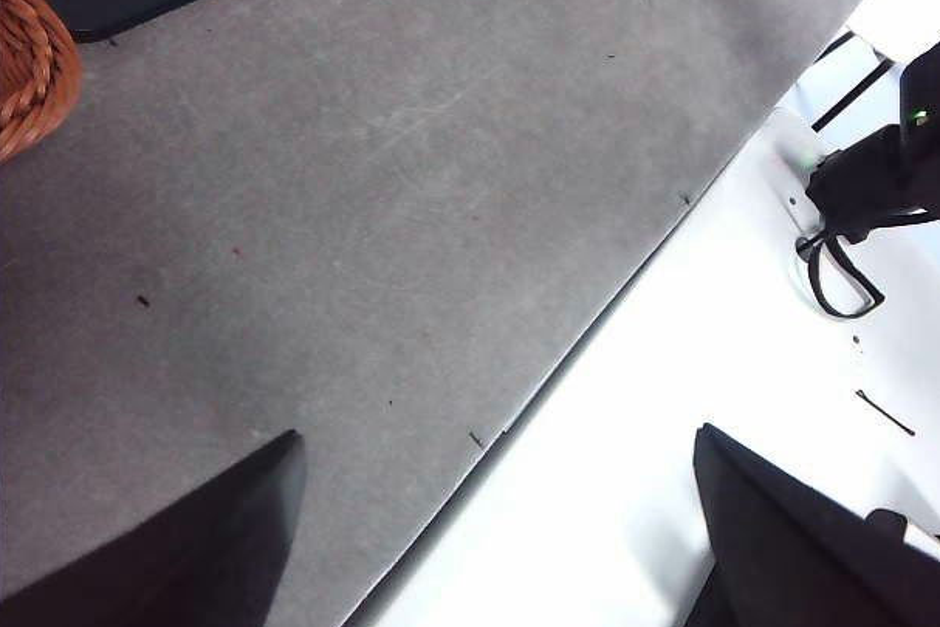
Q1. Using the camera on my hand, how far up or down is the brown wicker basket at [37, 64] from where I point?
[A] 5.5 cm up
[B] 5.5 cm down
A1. [A]

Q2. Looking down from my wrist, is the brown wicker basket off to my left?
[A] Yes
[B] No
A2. [A]

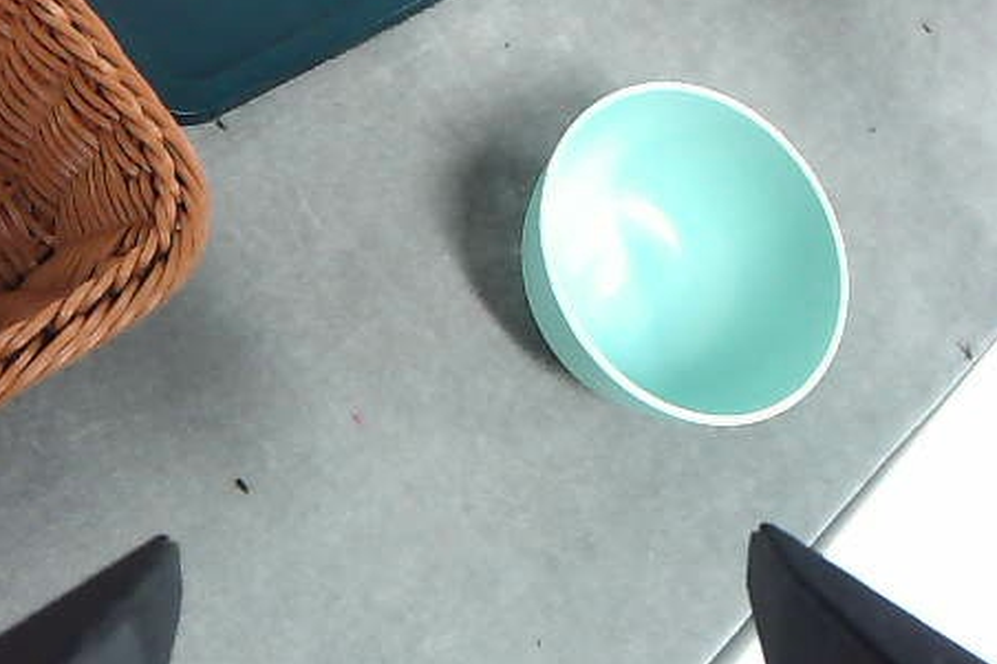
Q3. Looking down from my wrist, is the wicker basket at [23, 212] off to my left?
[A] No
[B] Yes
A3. [B]

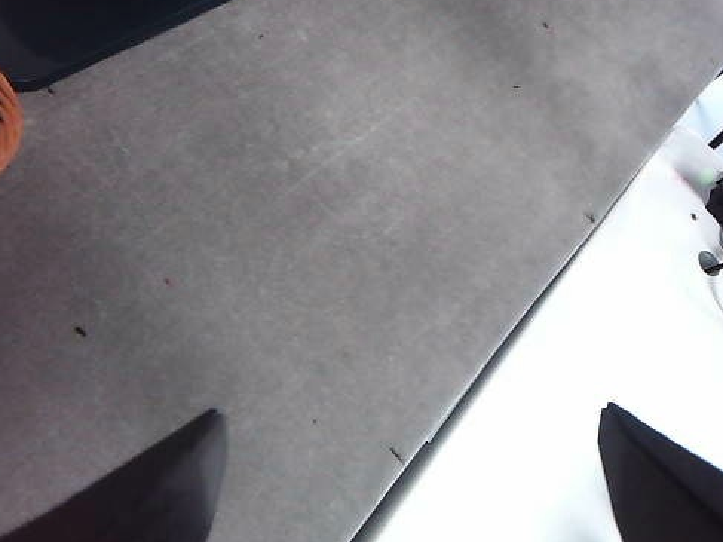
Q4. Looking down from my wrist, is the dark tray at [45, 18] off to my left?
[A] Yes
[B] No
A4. [A]

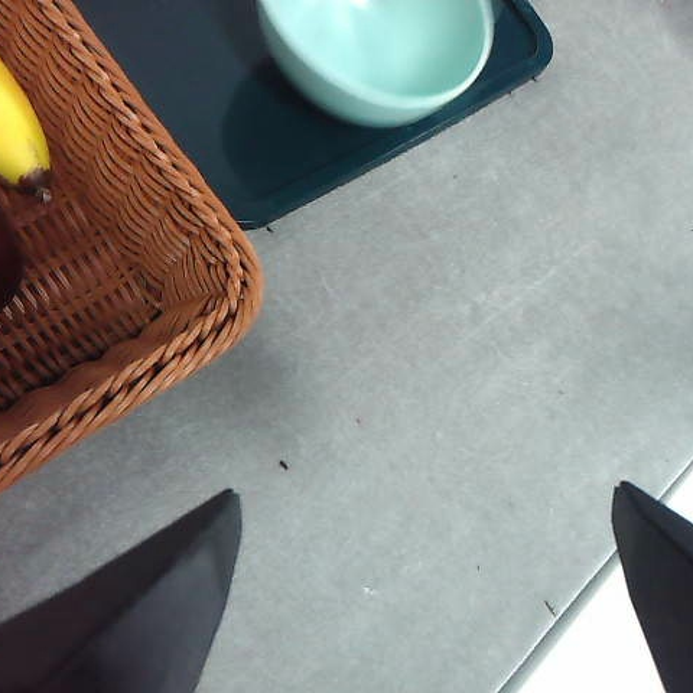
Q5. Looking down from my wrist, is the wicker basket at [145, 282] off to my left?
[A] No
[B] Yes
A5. [B]

